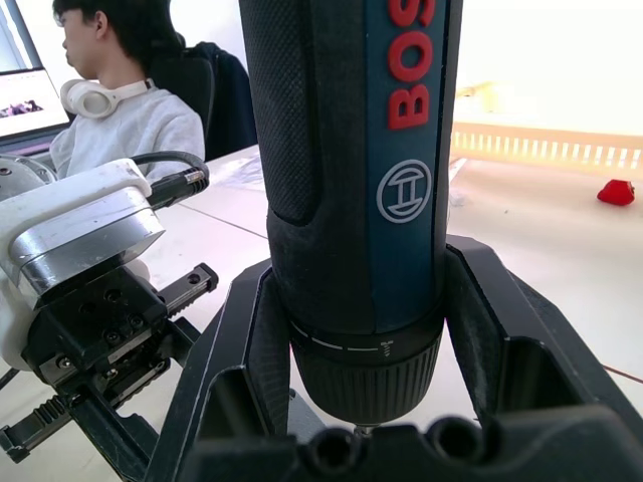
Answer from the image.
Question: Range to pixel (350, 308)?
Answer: Roughly 2.9 in

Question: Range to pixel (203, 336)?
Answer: Roughly 2.7 in

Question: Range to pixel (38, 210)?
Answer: Roughly 4.1 in

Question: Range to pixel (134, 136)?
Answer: Roughly 36.2 in

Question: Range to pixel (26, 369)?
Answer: Roughly 6.3 in

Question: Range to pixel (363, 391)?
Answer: Roughly 3.4 in

